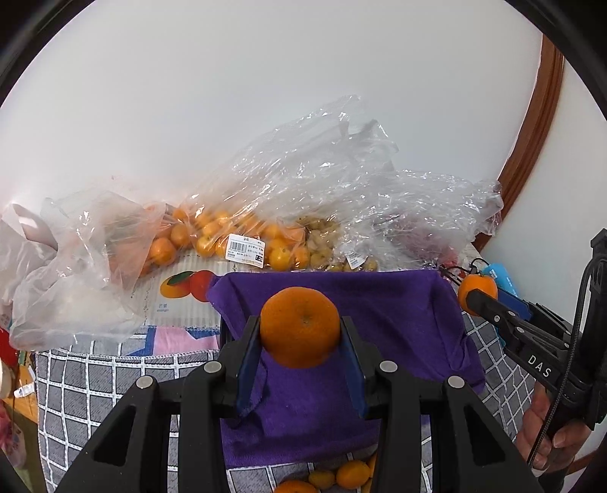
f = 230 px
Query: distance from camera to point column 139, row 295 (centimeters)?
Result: Roughly 25.4 centimeters
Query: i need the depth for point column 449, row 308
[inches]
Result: Roughly 11.8 inches
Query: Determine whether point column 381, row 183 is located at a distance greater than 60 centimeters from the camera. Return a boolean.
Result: False
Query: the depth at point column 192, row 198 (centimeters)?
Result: Roughly 30.4 centimeters
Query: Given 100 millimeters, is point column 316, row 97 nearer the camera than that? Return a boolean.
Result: False
